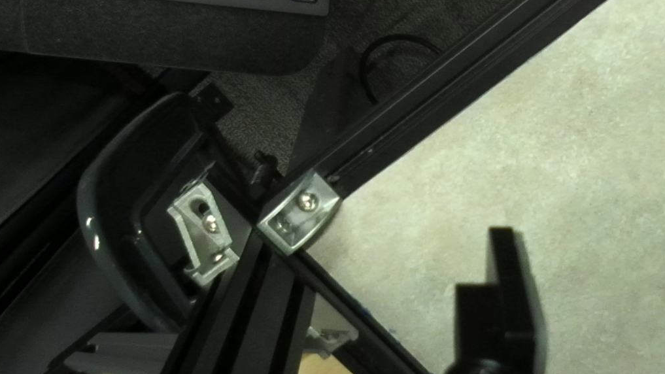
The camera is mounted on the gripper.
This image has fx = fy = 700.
(1) What's the range from the camera to the frame rail at (510, 35)? Report lengths in centimetres. Digits only.
Solution: 28.1
(2) Which is the more distant of the spot at pixel (276, 205) and the spot at pixel (486, 361)?
Solution: spot at pixel (276, 205)
(3) Give me the direct distance from the spot at pixel (486, 361) to the spot at pixel (342, 53). Report lengths in centimetres. Digits only.
Solution: 109.4
(4) What's the depth to the spot at pixel (568, 311)? Report lengths in centimetres. Digits only.
Solution: 32.7
(5) Report the depth value at the spot at pixel (342, 53). Report lengths in centimetres. Digits only.
Solution: 117.3
